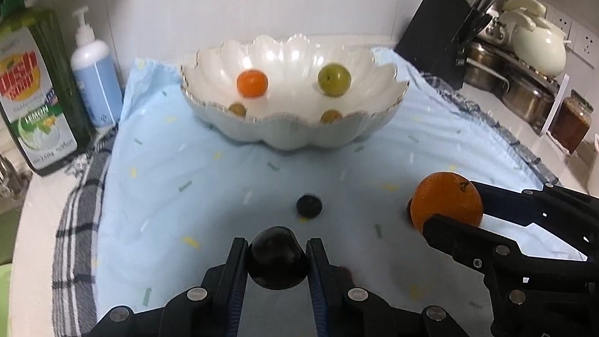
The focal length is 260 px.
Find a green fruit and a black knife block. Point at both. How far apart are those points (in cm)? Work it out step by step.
Green fruit: at (333, 76), depth ≈ 33.9 cm
Black knife block: at (432, 44), depth ≈ 42.1 cm
Gap across the image ≈ 28.2 cm
Depth gap = 42.1 − 33.9 = 8.2 cm
Distance = √(gap across the image² + depth gap²) = √(28.2² + 8.2²) = 29.4 cm
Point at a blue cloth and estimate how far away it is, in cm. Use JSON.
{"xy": [184, 190], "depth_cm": 23.7}
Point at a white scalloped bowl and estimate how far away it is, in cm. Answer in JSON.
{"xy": [283, 119], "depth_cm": 20.5}
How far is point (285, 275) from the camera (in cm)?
10.6
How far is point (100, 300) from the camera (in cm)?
15.2
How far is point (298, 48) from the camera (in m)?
0.402
